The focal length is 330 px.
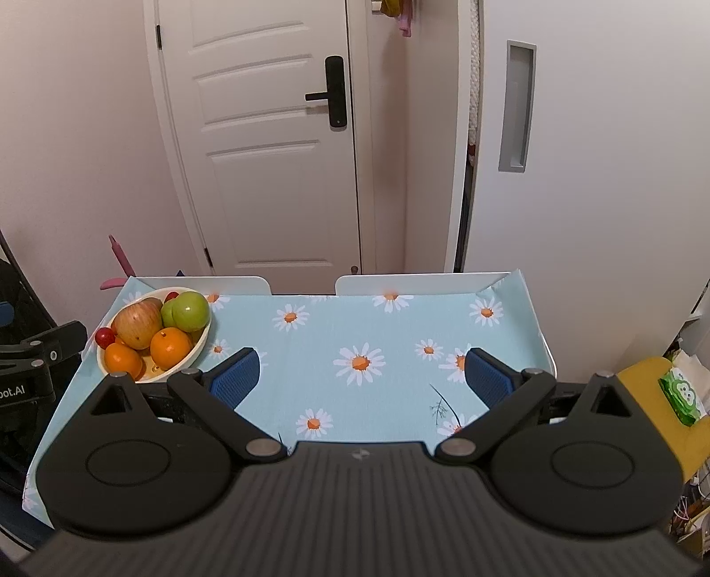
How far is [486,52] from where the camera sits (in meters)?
0.351

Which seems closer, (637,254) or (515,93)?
(515,93)

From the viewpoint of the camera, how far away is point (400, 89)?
1077 millimetres

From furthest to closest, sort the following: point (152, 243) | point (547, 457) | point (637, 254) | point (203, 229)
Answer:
point (203, 229) > point (152, 243) > point (637, 254) > point (547, 457)

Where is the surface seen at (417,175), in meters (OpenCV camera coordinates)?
(0.163, -0.273, 0.890)

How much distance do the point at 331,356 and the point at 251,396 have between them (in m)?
0.115

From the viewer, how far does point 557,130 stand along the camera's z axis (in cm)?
40.7

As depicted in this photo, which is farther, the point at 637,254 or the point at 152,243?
the point at 152,243

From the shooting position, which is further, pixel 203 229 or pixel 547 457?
pixel 203 229

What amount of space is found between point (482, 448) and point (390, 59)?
1249mm

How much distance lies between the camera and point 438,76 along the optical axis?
0.486 metres

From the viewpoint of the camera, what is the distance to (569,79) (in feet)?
1.160

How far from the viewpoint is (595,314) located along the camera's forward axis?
2.072 feet

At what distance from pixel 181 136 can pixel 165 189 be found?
0.797ft

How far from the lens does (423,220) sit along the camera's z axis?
2.761 ft

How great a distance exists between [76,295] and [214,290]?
2.233ft

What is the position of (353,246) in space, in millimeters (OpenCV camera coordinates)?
(-25, -120, 1500)

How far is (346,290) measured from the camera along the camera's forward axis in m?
0.503

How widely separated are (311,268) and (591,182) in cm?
130.0

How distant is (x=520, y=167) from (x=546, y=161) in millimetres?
48

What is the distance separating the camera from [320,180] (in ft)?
4.304

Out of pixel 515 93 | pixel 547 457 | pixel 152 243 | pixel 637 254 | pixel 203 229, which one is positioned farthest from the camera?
pixel 203 229

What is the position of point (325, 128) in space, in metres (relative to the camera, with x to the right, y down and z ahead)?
(-0.127, -0.550, 1.182)
